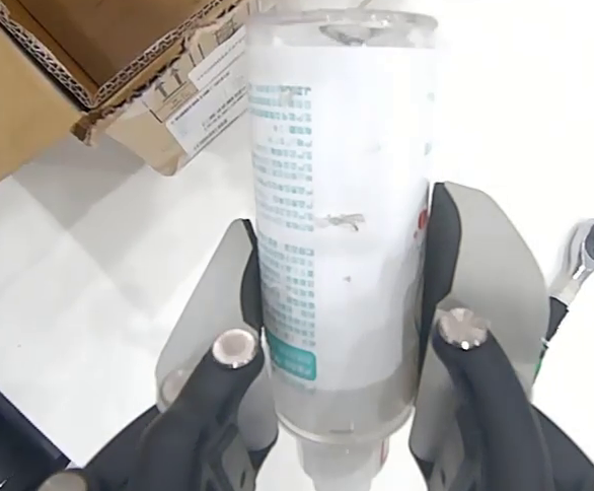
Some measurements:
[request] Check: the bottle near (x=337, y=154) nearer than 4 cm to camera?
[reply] No.
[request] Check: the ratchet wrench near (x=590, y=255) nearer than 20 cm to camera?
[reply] No.
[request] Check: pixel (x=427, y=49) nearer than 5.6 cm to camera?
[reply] No.
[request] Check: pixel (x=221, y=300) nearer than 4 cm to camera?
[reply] No.
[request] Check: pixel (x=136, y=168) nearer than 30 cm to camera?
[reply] No.
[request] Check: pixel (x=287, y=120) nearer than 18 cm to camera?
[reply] Yes.
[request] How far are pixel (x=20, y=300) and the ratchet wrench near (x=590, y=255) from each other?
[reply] Around 43.6 cm, point to point.
